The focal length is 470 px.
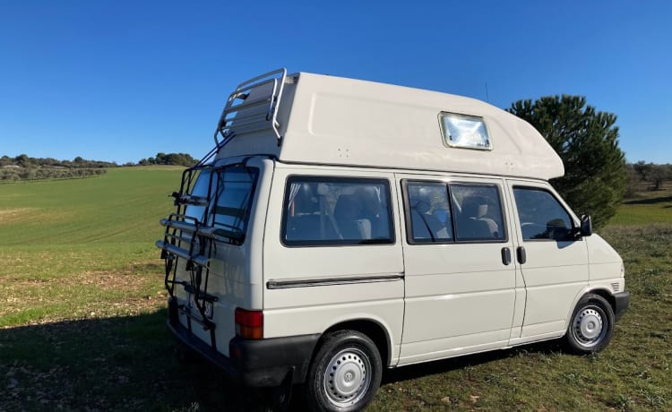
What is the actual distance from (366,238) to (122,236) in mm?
33221

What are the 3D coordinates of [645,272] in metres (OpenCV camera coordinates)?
(6.50, 1.40, 9.90)

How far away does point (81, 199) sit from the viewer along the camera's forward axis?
53.7 meters

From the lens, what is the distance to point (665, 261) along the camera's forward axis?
35.9 feet

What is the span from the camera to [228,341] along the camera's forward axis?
3656 millimetres

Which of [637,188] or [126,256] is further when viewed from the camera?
[637,188]

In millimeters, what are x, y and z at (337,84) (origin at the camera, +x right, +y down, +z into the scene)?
(12, -1065, 4137)

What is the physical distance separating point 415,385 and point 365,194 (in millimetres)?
1981

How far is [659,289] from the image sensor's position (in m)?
8.30

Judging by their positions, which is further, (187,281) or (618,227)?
(618,227)

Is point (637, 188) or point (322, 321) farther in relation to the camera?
point (637, 188)

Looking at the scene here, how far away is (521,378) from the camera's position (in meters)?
4.73

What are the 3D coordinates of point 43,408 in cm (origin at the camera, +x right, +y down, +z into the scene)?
(-251, 174, 405)

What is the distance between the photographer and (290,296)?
11.6 feet

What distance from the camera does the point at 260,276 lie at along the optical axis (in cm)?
342

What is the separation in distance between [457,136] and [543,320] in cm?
220

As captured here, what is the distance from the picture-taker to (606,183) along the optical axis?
2230 centimetres

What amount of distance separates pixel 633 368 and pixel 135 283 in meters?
8.55

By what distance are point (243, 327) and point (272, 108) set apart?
1.75 meters

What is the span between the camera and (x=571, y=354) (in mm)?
5477

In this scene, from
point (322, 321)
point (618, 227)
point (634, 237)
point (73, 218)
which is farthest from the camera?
point (73, 218)

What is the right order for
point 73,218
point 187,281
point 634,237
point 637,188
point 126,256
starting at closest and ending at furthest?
point 187,281 < point 126,256 < point 634,237 < point 73,218 < point 637,188

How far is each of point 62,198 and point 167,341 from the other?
57.0 metres
